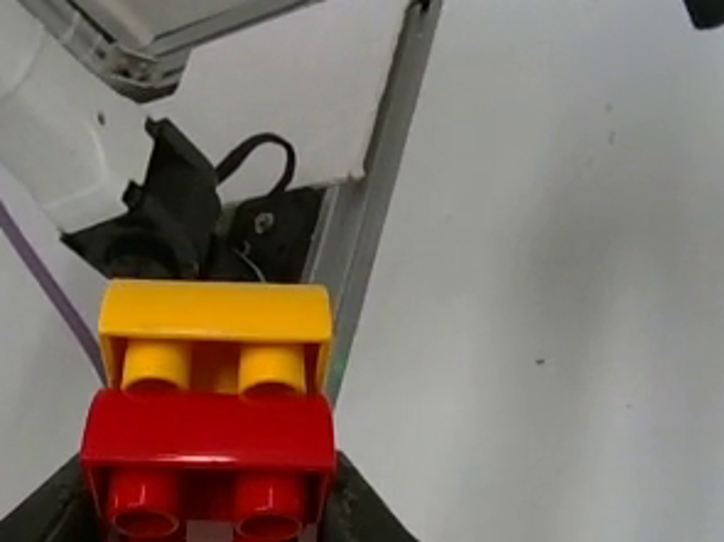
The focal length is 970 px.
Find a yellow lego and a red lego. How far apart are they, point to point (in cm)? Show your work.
Yellow lego: at (209, 337), depth: about 12.8 cm
Red lego: at (209, 481), depth: about 12.7 cm
Offset in the image plane: about 1.9 cm
Depth offset = 12.8 - 12.7 = 0.1 cm
Total distance = sqrt(offset in the image plane^2 + depth offset^2) = sqrt(1.9^2 + 0.1^2) = 1.9 cm
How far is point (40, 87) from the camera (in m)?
0.456
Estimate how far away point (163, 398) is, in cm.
12.5
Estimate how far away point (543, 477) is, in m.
0.447
